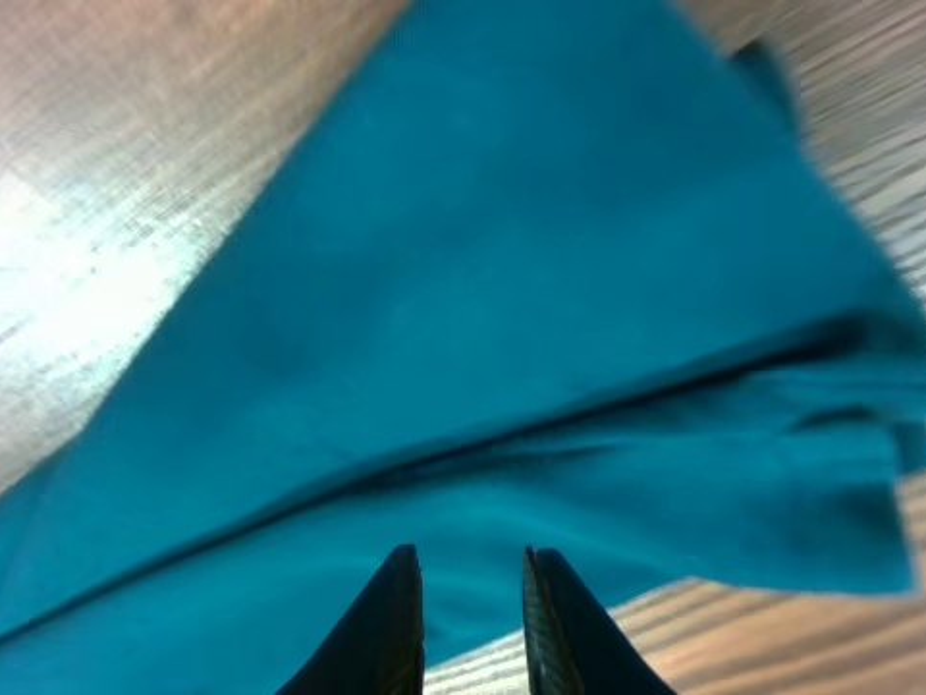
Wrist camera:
What is the two-direction offset between the gripper axis and the teal cloth located at 544,329? (Unit: inches) right: 0.6 inches, up: 0.1 inches
For this image, determine the depth of the teal cloth located at 544,329. (Unit: inches) 6.9 inches
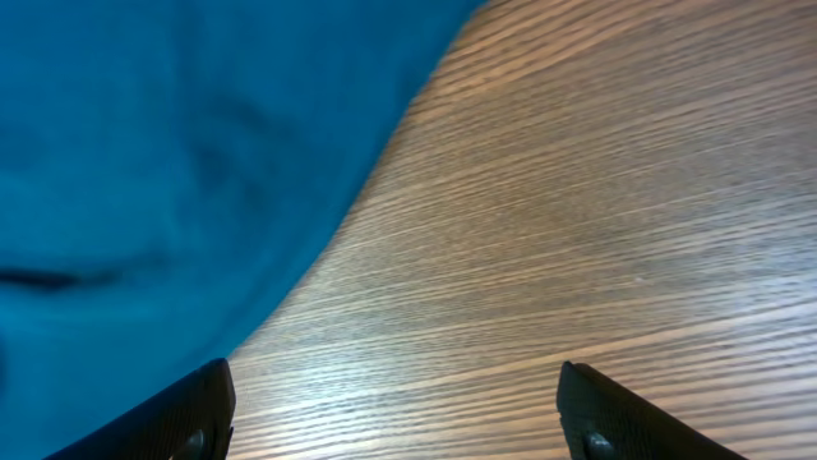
What is the two-direction offset between the gripper axis and the teal cloth located at 199,113? (Unit: inches) left: 3.8 inches, up: 1.6 inches
For this image, determine the depth of the teal cloth located at 199,113. (Unit: inches) 7.7 inches
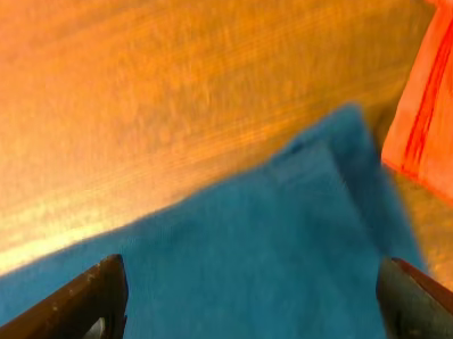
For this image, determine the depth of the teal cloth located at 253,261. (Unit: inches) 6.2 inches
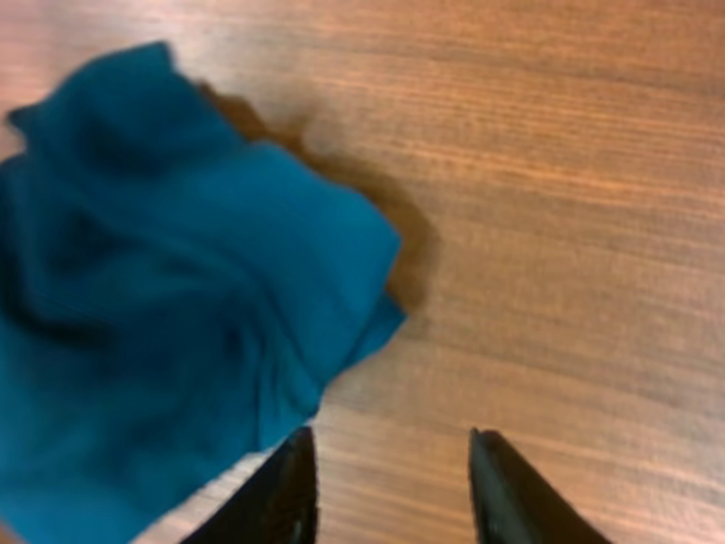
For this image, determine the depth of the teal cloth located at 162,302. (Unit: inches) 9.6 inches
